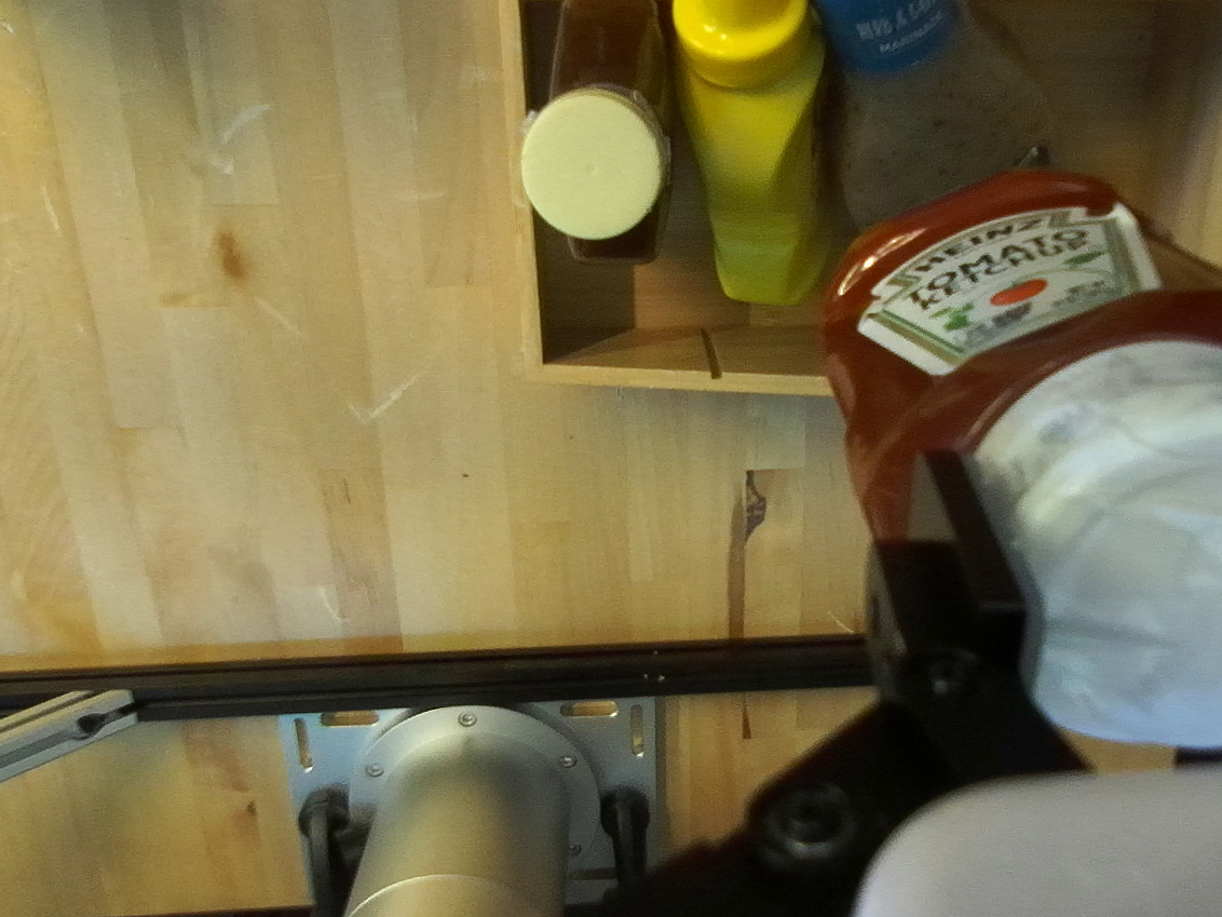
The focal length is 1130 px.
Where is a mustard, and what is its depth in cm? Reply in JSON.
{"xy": [751, 49], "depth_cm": 32.1}
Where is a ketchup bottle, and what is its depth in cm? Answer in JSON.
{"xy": [1054, 348], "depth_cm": 16.1}
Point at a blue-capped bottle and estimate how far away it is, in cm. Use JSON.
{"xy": [946, 105], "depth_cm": 37.1}
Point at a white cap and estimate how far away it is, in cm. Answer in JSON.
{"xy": [1197, 510], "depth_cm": 13.6}
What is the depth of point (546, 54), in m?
0.402
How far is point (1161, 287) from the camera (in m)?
0.167
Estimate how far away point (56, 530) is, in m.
0.521
